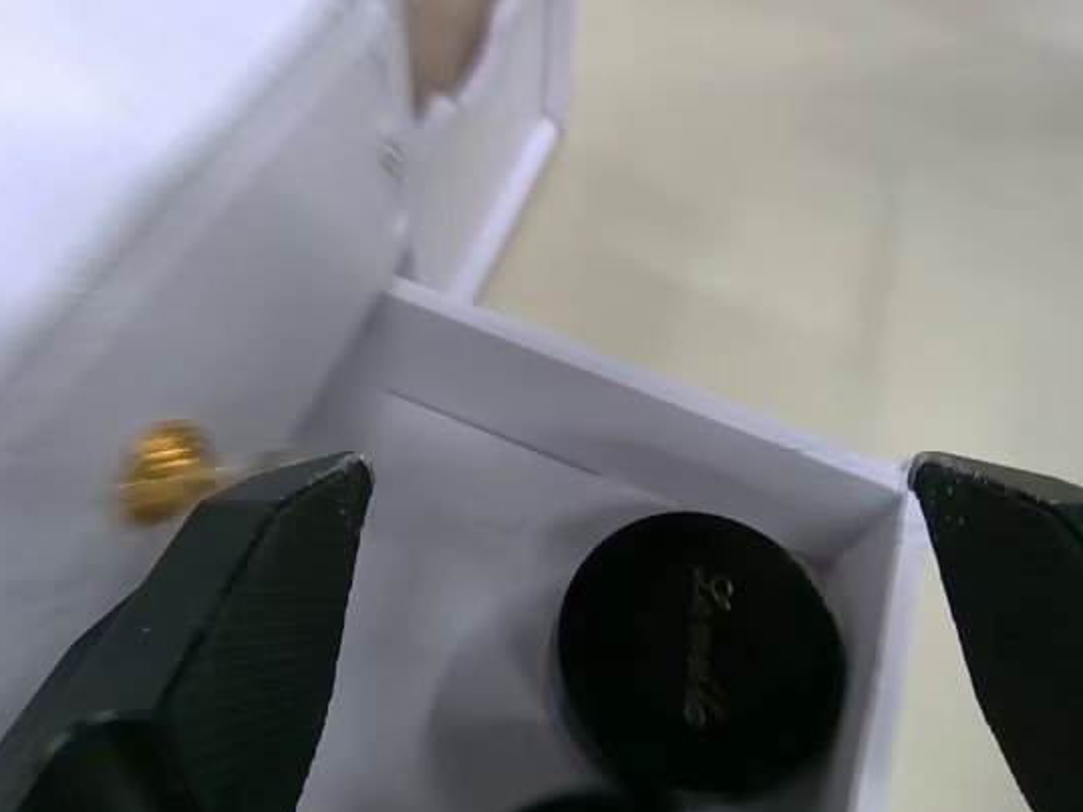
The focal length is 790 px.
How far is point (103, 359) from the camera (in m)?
0.090
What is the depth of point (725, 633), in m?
0.136
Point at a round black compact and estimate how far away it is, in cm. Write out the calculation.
Pixel: (701, 669)
Edges: (700, 514), (700, 794)
Apparent size = 794 - 514 = 280 px
True size ≈ 4.9 cm
Depth = focal length × true size / apparent size = 790 × 4.9 / 280 = 13.8 cm
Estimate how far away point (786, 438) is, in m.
0.161
